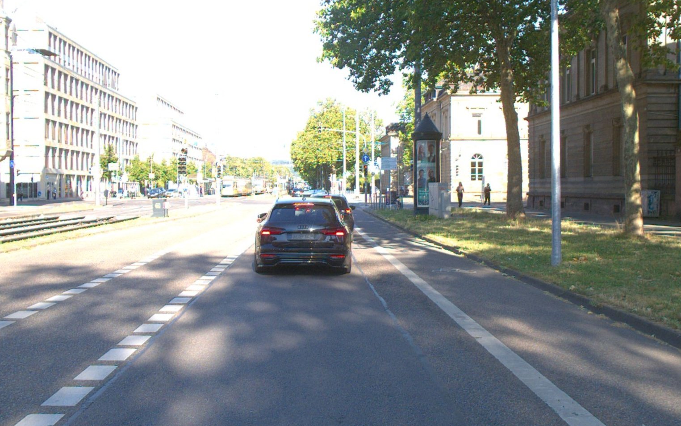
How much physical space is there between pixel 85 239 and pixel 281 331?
15.7 m

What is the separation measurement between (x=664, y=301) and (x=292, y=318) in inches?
182

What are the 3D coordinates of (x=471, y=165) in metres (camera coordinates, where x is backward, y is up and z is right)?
(-78.30, 4.90, 14.24)

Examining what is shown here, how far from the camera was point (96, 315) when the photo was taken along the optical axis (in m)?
9.07

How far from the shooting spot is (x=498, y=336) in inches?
310

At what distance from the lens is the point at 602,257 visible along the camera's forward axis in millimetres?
14552

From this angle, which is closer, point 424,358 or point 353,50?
point 424,358

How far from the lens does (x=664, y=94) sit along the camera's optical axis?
29.6 m

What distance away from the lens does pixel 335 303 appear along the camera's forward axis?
1015 centimetres

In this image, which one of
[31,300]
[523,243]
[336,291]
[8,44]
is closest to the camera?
[31,300]

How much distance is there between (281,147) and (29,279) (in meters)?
60.0

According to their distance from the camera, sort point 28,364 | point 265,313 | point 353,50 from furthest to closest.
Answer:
point 353,50, point 265,313, point 28,364

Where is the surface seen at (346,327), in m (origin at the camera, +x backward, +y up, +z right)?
(-8.38, -1.26, 0.06)

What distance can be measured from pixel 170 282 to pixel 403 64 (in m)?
18.9

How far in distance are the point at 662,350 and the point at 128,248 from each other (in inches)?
547

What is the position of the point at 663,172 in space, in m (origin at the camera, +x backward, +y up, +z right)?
(-29.62, 1.56, 13.20)

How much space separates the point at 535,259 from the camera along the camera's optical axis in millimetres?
14362

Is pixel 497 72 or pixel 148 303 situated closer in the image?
pixel 148 303

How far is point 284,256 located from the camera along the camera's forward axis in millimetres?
13228

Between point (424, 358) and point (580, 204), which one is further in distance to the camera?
point (580, 204)

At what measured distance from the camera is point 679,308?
8732 mm

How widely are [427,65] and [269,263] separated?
16.0 meters

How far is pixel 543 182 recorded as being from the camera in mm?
42711
